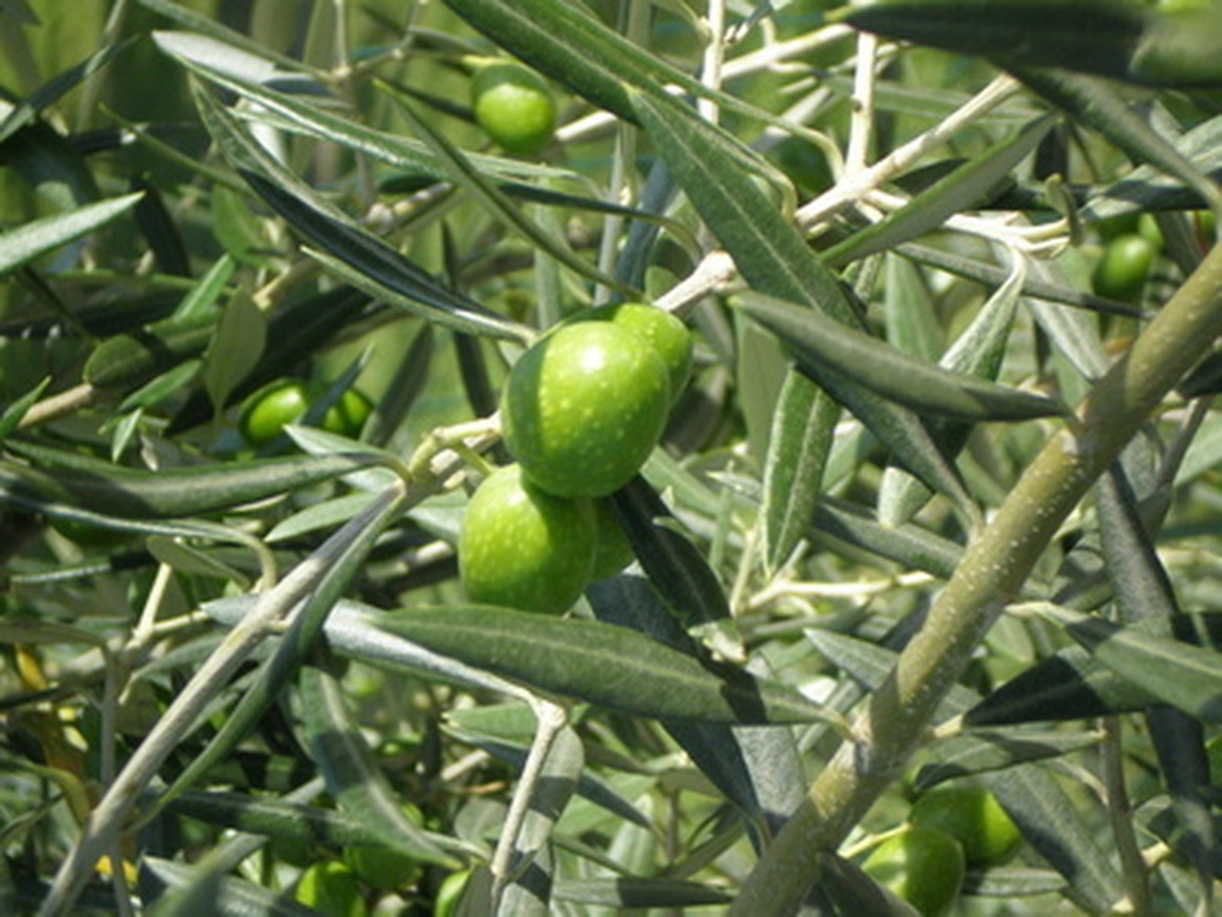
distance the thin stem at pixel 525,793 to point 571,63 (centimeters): 10.0
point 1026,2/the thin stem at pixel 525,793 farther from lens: thin stem at pixel 525,793
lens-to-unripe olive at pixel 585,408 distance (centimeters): 30.6
